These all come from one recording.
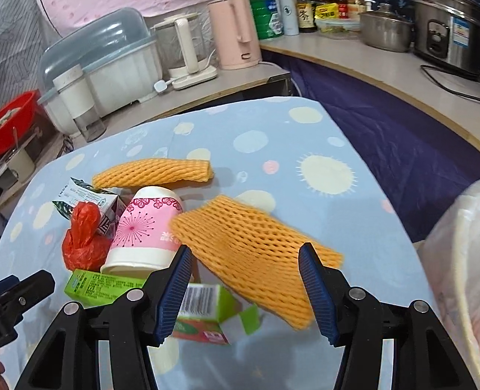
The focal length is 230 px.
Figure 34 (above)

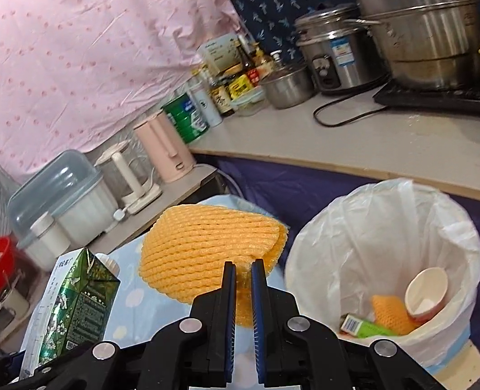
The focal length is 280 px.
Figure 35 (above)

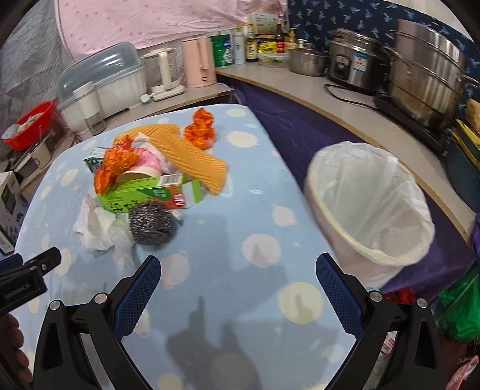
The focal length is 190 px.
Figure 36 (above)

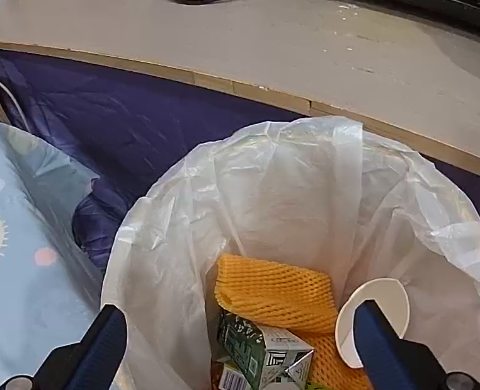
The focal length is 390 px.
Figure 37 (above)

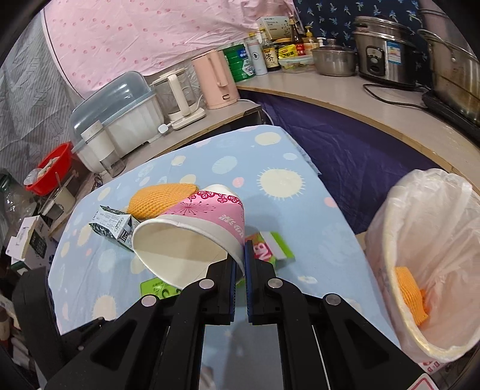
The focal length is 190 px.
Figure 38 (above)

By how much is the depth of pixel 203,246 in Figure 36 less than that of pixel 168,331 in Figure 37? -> 1.5 inches
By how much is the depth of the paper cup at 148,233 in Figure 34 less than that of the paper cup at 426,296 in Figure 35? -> 5.2 inches
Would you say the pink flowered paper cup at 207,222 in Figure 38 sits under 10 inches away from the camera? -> yes
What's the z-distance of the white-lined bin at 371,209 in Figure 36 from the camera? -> about 14.7 inches
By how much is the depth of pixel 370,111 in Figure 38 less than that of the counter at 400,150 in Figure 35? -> 5.1 inches
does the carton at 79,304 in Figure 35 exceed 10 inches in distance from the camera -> no
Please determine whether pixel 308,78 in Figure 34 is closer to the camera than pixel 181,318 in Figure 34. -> no
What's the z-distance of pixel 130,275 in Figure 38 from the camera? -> about 8.6 inches
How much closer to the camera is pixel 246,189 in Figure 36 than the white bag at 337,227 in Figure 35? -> 4.3 inches
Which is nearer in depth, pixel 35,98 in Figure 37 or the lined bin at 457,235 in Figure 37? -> the lined bin at 457,235 in Figure 37
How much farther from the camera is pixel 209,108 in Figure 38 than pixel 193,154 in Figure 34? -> 15.6 inches
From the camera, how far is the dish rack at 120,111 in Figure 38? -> about 19.2 inches
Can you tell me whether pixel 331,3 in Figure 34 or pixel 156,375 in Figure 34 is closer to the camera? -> pixel 156,375 in Figure 34
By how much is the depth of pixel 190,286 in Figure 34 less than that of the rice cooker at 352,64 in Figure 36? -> 14.1 inches
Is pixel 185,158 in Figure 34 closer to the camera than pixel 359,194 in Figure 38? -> yes
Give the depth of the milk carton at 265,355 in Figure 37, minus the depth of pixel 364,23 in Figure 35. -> -5.0 inches
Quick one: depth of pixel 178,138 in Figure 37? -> about 22.3 inches
